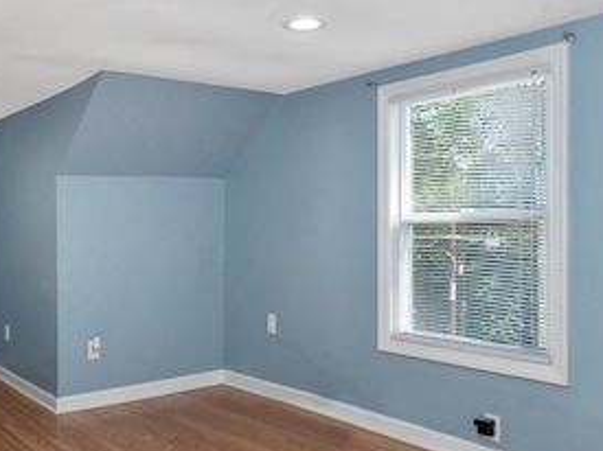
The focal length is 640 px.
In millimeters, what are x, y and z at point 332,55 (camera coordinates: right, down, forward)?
(141, -915, 3525)

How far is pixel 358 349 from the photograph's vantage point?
13.0 feet

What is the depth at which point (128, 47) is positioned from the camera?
3158mm

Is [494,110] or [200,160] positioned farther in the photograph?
[200,160]

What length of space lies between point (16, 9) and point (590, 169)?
2.57 metres

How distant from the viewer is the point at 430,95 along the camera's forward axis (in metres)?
3.61

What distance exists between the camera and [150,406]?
429 cm

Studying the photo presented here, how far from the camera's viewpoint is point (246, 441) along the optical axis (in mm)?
3641

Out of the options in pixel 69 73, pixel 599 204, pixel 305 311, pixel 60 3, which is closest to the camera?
pixel 60 3

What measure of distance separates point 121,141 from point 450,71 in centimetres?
207

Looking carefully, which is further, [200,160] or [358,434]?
[200,160]

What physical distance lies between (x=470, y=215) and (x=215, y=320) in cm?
228

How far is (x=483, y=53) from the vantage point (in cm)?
338

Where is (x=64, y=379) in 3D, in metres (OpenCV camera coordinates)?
(-1.60, 1.04, 4.04)

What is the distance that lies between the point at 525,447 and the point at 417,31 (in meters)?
2.04

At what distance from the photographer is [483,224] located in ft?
11.3

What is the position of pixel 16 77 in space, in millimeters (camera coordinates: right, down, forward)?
(-1719, -886, 3627)

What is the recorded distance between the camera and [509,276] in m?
3.33

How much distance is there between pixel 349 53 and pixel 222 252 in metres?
2.07

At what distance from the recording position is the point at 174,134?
426cm

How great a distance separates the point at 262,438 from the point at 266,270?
4.27 ft

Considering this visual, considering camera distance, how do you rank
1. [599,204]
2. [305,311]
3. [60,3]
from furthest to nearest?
1. [305,311]
2. [599,204]
3. [60,3]

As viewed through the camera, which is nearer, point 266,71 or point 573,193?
point 573,193
